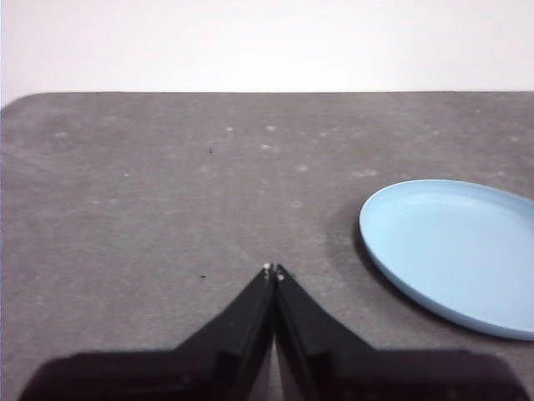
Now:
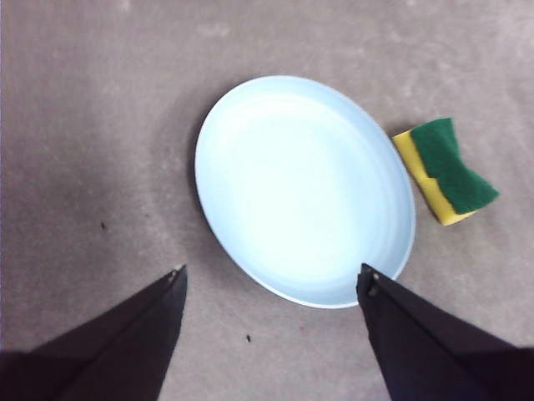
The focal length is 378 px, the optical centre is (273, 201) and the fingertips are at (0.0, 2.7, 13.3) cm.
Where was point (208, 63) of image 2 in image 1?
[362, 189]
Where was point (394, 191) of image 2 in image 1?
out of view
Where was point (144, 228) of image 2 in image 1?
[324, 278]
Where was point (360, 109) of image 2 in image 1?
[519, 197]
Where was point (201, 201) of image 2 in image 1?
[373, 258]
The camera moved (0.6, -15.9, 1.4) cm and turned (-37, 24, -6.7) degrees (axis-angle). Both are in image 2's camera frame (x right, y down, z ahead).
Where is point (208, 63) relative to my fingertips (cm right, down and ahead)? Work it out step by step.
In image 1: (362, 189)
Lens distortion: small
With the camera's turn undone = (362, 189) rotated by (37, -24, 6.7) degrees = (216, -100)
Shift in y = -100 − 63 = -163 px
Pixels from centre = -100 − 201 = -301 px
Depth = (focal length × move down − pixels from centre × move ahead) / shift = (378 × (-15.9) − (-301) × 1.4) / (-163) = (-6010.2 − (-421.4)) / (-163) = -5588.8 / (-163) = 34.3 cm
Right of the camera = (x − centre x) × depth / focal length = (208 − 273) × 34.3 / 378 = -5.9 cm
Down from the camera = (y − centre y) × depth / focal length = (63 − 201) × 34.3 / 378 = -12.5 cm
From the fingertips = (right, down, depth) − fingertips = (-5.9, -12.5, 34.3) − (0.0, 2.7, 13.3) = (-5.9, -15.2, 21.0) cm
Is that point where the fingertips would close? no
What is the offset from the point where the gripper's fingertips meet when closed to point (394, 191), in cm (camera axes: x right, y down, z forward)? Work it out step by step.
In image 1: out of view, so can't triangulate
Depth by eye ≈ 34.8 cm
Right of the camera = (x − centre x) × depth / focal length = (394 − 273) × 34.8 / 378 = 11.1 cm
Down from the camera = (y − centre y) × depth / focal length = (191 − 201) × 34.8 / 378 = -0.9 cm
From the fingertips = (right, down, depth) − fingertips = (11.1, -0.9, 34.8) − (0.0, 2.7, 13.3) = (11.1, -3.6, 21.5) cm
Is that point where the fingertips would close? no
